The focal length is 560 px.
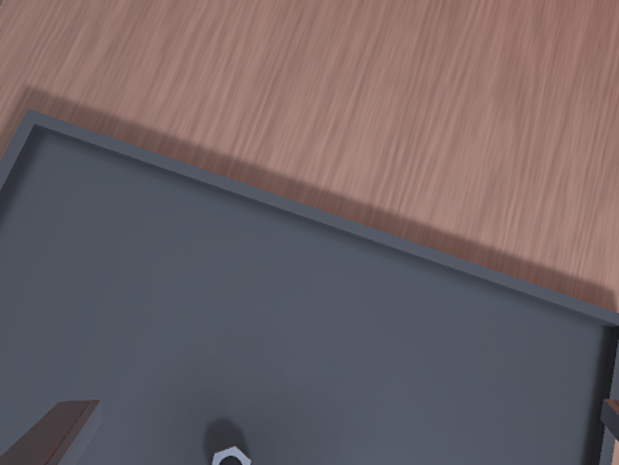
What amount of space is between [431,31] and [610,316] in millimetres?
184

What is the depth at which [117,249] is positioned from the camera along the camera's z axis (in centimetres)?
26.5

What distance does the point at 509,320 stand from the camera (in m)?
0.280

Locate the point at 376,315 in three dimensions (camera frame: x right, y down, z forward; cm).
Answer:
(3.3, 4.1, 27.3)

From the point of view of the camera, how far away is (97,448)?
0.795 feet

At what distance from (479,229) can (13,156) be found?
0.233 m

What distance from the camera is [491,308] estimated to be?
28.1 cm

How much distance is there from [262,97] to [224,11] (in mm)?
55

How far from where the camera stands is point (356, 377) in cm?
26.4

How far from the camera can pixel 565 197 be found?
305mm

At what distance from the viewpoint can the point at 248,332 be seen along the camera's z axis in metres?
0.263

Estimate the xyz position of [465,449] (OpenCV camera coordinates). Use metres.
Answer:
(0.074, 0.103, 0.261)

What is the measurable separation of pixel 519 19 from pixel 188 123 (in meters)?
0.206

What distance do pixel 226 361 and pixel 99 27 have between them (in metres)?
0.187

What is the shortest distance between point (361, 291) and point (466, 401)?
0.241ft

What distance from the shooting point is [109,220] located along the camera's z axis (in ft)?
0.880

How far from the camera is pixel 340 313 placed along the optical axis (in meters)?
0.270

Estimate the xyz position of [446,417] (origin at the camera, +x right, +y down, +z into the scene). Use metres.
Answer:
(0.066, 0.089, 0.264)
